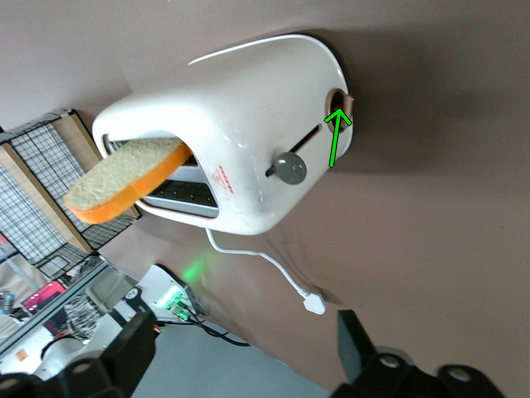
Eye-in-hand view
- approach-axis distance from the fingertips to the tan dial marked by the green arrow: 0.144 m
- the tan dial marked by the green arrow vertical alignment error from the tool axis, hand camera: Up: 0.115 m
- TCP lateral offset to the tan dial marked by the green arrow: Right: 0.071 m
